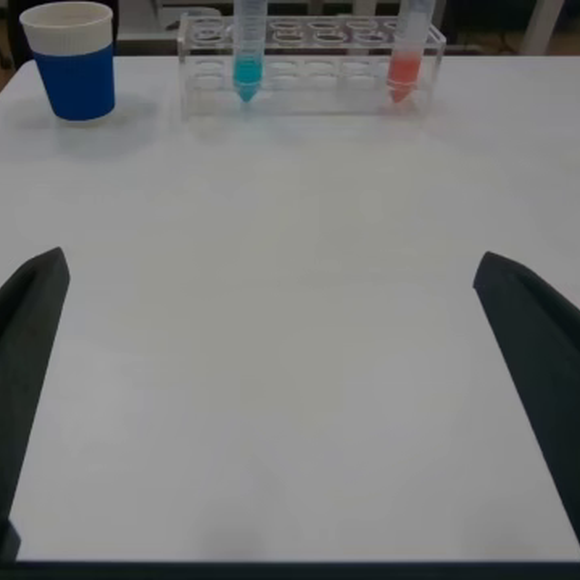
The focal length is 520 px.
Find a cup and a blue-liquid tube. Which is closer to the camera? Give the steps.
Cup: at (81, 58), depth: about 43.8 cm
Blue-liquid tube: at (245, 86), depth: about 48.3 cm
Comparison: 43.8 < 48.3
Closer: cup
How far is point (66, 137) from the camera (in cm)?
47.1
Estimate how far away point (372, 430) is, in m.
0.255
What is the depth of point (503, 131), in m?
0.482
